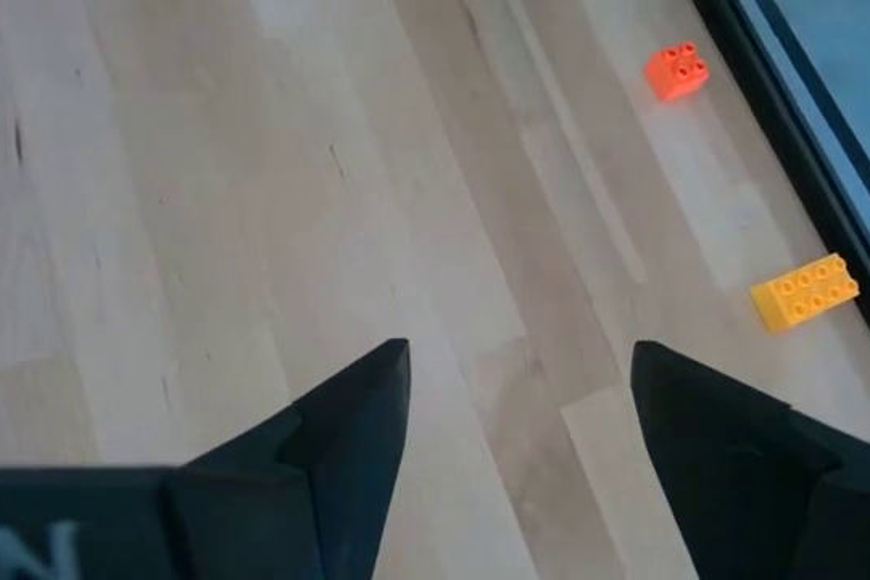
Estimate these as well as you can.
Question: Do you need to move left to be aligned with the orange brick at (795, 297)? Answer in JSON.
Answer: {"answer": false}

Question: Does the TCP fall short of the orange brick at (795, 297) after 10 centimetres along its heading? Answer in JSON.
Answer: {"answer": true}

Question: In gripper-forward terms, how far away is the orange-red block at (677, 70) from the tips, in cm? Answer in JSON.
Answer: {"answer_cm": 31.3}

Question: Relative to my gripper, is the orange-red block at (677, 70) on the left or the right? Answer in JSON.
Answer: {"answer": "right"}

